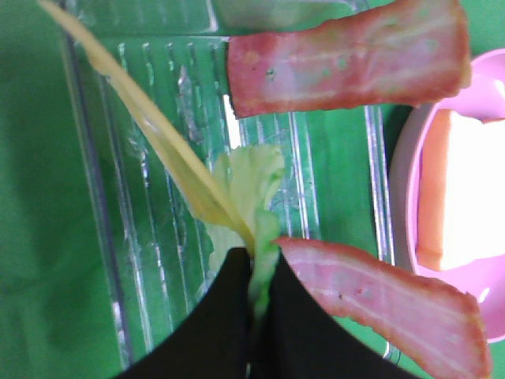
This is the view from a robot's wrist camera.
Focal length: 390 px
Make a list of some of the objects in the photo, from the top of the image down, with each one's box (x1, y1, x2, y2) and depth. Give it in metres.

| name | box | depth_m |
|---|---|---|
| bacon slice | [227, 0, 471, 117] | 0.166 |
| clear plastic tray | [62, 0, 394, 367] | 0.191 |
| pink bowl | [390, 49, 505, 343] | 0.297 |
| bread slice | [416, 110, 505, 271] | 0.261 |
| bacon slice | [276, 237, 492, 379] | 0.179 |

